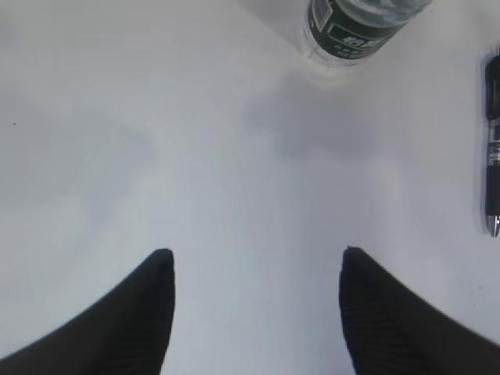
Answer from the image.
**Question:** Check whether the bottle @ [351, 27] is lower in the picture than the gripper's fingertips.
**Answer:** no

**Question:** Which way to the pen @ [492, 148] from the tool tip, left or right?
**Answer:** right

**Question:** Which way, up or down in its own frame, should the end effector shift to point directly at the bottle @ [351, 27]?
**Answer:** up

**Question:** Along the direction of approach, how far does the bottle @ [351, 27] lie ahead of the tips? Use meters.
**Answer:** 0.124 m

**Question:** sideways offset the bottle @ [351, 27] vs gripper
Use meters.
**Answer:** right: 0.052 m

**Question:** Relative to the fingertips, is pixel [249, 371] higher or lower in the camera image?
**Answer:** lower

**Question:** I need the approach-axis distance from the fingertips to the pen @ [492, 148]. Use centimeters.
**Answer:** 17.2 cm

